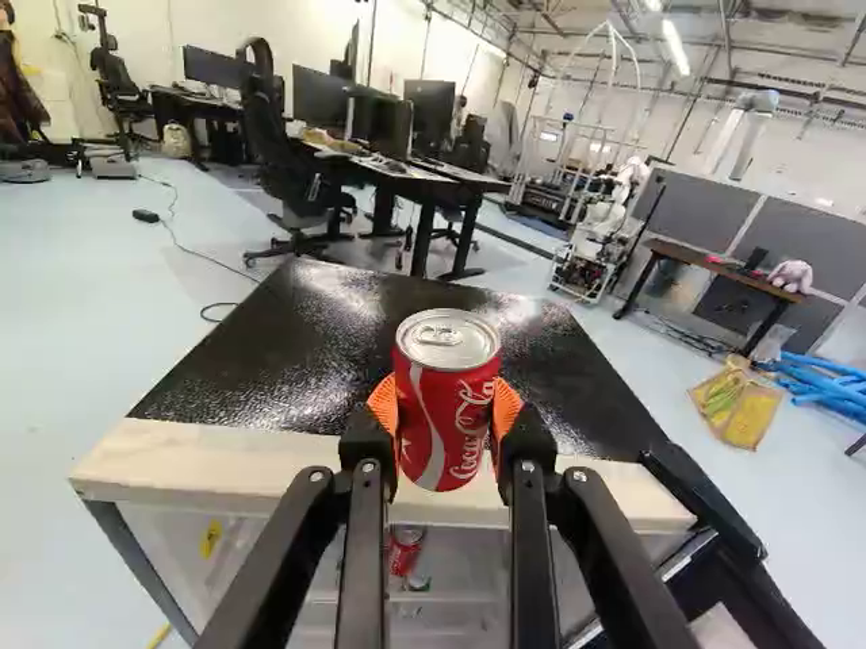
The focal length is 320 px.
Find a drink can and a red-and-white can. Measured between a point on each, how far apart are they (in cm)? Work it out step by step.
Drink can: pixel (403, 548), depth ~ 48.3 cm
Red-and-white can: pixel (447, 350), depth ~ 17.4 cm
Offset across the image ~ 31.5 cm
Depth offset = 48.3 - 17.4 = 30.9 cm
Total distance = sqrt(offset across the image**2 + depth offset**2) = sqrt(31.5**2 + 30.9**2) = 44.1 cm
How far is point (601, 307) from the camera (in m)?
2.933
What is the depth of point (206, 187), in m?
3.356
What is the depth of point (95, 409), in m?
1.036
